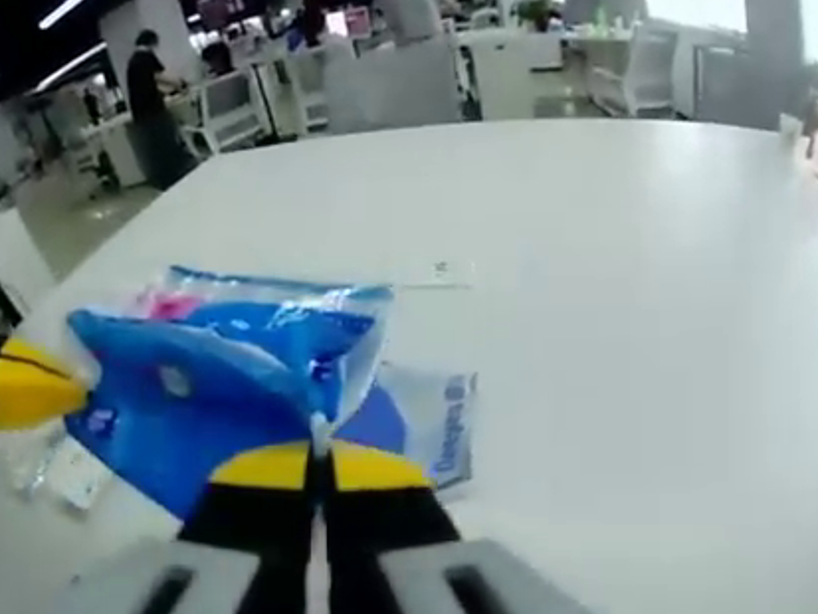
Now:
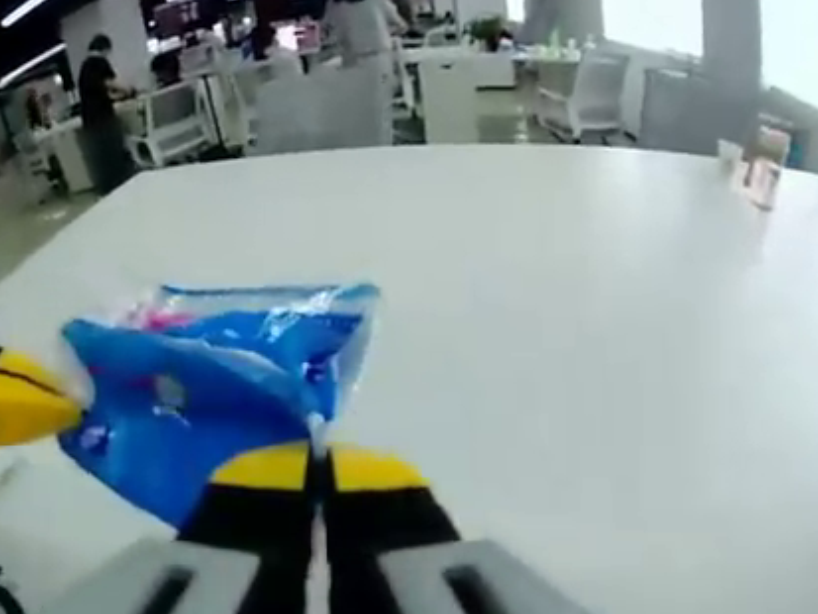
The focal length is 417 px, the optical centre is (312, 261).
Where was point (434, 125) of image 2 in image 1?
[491, 107]
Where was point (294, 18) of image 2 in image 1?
[339, 5]
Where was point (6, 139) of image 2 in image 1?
[51, 139]
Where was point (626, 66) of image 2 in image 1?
[675, 43]
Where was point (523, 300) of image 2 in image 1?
[644, 262]
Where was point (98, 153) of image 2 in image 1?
[149, 146]
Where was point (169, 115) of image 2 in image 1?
[224, 104]
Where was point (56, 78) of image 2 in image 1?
[98, 77]
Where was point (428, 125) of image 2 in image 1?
[485, 107]
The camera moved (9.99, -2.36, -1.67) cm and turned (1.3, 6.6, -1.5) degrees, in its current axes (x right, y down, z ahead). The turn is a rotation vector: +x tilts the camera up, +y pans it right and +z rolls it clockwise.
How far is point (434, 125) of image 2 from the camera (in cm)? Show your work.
In image 1: (491, 107)
Lens distortion: too large to triangulate
Estimated depth ≈ 280.0 cm
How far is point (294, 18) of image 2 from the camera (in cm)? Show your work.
In image 1: (339, 5)
Lens distortion: too large to triangulate
Estimated depth ≈ 287.2 cm
